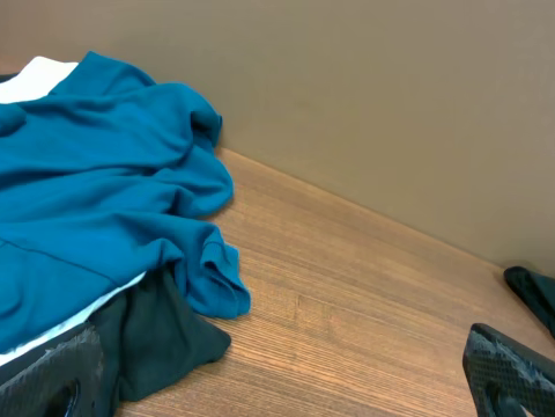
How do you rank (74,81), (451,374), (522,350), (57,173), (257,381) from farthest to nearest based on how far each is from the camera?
(74,81)
(451,374)
(57,173)
(257,381)
(522,350)

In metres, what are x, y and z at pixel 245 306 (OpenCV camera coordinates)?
(-0.028, 0.086, 0.331)

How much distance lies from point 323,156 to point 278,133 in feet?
0.27

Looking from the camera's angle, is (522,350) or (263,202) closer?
(522,350)

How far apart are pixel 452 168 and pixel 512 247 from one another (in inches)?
8.14

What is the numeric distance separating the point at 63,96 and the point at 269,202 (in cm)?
27.9

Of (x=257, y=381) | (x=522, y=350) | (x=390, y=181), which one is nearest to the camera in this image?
(x=522, y=350)

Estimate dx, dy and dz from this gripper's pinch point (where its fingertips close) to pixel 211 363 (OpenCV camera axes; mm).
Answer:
(-51, 82, 188)

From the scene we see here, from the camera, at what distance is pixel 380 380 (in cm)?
33.8

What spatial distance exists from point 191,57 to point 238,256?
1.073 feet

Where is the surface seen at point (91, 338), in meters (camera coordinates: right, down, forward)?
(-0.045, 0.032, 0.092)

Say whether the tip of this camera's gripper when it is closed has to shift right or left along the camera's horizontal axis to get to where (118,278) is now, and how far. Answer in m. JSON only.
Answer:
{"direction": "left", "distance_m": 0.115}

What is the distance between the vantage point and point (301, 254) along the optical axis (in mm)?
453

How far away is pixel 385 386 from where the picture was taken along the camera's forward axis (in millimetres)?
334

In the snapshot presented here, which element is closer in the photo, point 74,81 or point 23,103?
point 23,103

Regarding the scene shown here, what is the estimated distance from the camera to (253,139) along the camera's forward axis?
1.997 feet

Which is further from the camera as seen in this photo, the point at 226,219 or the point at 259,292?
the point at 226,219

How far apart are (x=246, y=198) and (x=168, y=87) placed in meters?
0.19

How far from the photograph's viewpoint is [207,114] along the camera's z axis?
0.52 m

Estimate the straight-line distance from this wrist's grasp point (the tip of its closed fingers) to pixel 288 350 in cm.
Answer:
24.6

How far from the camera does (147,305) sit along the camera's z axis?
0.908ft

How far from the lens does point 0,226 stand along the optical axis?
267mm

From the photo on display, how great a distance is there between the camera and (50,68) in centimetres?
51.1

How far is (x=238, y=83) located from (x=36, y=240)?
0.38 meters

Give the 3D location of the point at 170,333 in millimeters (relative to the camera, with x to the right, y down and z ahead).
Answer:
(-78, 90, 273)

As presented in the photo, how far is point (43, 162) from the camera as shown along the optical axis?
1.130 ft

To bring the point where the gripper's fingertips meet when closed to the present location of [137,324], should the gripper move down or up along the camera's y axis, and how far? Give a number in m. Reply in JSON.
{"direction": "down", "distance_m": 0.046}
